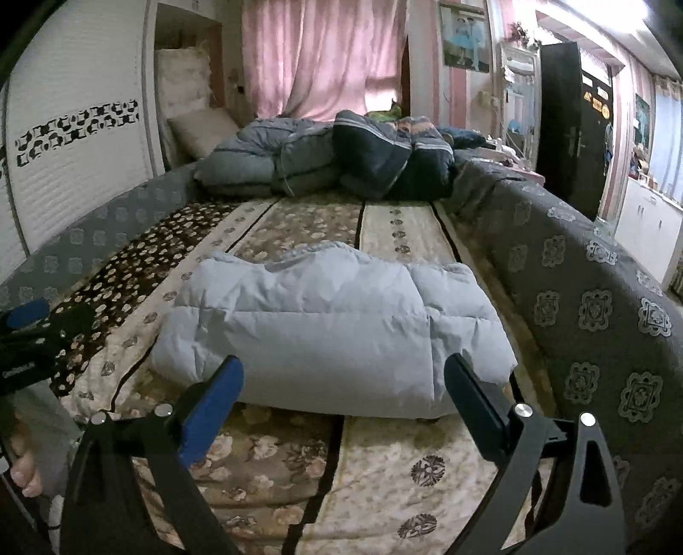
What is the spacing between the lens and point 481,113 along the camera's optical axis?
5.193 ft

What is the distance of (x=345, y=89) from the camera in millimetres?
1604

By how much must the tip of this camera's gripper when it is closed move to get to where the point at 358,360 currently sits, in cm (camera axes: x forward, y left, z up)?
(18.9, -1.9, -6.2)

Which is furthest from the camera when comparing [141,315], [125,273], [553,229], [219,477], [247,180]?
[247,180]

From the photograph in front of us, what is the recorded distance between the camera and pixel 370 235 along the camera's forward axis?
850mm

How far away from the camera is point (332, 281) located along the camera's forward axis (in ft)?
1.262

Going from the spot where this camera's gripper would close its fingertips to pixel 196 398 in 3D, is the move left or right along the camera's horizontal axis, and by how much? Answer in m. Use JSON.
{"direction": "left", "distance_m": 0.055}

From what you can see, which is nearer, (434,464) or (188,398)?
(188,398)

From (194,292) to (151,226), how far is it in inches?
37.83

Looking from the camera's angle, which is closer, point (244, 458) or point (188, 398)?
point (188, 398)

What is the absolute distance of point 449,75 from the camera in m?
1.449

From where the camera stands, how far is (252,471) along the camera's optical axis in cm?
27.3

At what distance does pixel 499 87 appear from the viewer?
1386 mm

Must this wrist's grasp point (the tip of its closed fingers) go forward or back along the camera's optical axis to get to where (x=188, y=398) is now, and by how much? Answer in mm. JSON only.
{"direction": "back", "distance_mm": 51}

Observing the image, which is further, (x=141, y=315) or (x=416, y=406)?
(x=141, y=315)

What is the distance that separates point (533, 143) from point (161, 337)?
8.711 feet

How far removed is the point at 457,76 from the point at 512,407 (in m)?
2.294

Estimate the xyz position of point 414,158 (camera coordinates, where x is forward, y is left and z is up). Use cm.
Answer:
(101.2, -30.7, 52.7)

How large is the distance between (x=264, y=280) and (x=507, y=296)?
0.520 m

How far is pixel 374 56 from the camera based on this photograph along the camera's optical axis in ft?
4.759

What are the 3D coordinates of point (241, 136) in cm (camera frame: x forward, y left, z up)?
(125.2, 57.0, 82.1)

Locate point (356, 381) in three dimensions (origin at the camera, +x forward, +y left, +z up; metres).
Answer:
(0.312, -0.017, -0.124)

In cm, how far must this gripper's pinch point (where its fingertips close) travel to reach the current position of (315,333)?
20.7

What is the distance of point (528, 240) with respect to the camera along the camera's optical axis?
50.1 centimetres

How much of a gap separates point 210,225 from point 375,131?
826 millimetres

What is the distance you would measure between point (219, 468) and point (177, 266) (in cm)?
67.2

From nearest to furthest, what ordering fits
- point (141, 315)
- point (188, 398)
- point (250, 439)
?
1. point (188, 398)
2. point (250, 439)
3. point (141, 315)
